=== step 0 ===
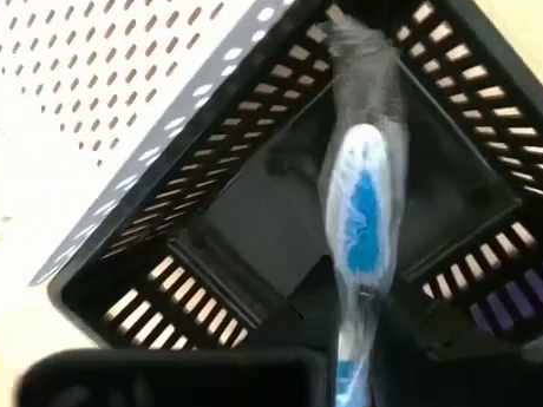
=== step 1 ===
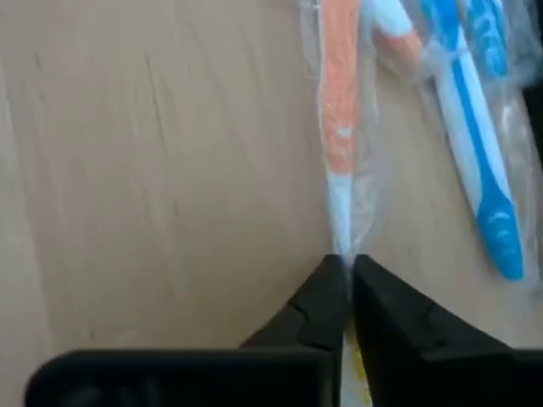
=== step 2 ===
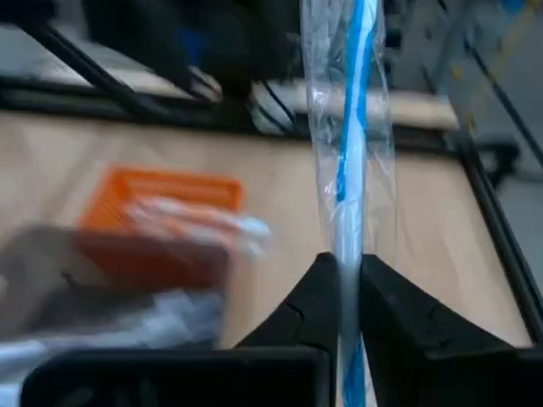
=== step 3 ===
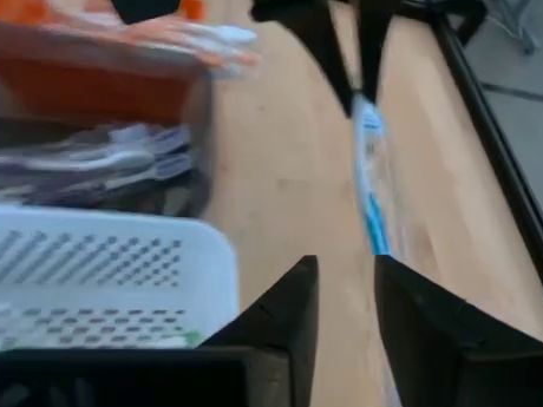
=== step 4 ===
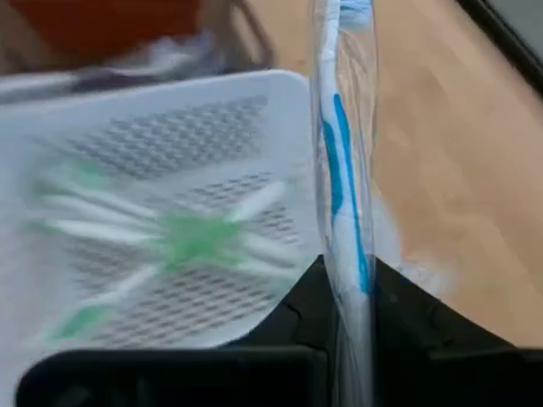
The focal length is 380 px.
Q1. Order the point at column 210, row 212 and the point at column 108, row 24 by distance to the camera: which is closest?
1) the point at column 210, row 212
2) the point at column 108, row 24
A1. 1) the point at column 210, row 212

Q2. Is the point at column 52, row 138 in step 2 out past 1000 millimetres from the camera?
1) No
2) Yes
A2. 1) No

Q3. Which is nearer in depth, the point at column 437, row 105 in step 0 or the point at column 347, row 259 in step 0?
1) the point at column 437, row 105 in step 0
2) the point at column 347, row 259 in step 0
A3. 2) the point at column 347, row 259 in step 0

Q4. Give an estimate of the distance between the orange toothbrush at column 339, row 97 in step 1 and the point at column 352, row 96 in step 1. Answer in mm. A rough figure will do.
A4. 4 millimetres

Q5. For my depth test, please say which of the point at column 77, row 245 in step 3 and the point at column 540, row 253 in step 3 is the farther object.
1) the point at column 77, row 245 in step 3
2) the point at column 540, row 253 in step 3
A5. 2) the point at column 540, row 253 in step 3

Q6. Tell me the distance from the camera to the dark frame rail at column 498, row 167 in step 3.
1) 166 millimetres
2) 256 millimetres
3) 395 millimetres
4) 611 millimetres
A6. 3) 395 millimetres

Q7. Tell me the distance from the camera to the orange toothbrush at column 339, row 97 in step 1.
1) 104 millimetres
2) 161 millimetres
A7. 1) 104 millimetres

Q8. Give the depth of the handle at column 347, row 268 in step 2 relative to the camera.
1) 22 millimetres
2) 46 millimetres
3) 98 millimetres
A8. 3) 98 millimetres

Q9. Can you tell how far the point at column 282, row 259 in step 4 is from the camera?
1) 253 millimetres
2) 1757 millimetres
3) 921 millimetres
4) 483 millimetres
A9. 1) 253 millimetres

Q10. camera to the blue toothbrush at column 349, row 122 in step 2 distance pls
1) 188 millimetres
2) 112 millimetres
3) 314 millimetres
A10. 2) 112 millimetres

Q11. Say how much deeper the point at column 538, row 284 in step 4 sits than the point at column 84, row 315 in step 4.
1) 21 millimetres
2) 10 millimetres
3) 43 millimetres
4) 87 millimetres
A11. 3) 43 millimetres

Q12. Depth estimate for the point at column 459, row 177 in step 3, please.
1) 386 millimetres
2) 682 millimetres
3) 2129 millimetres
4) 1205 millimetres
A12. 1) 386 millimetres

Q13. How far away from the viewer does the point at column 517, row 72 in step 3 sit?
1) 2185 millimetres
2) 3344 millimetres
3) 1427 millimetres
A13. 1) 2185 millimetres

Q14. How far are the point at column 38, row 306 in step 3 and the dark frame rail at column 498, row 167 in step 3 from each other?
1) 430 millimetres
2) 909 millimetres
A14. 1) 430 millimetres

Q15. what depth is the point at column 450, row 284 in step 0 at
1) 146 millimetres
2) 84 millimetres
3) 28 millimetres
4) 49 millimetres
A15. 1) 146 millimetres

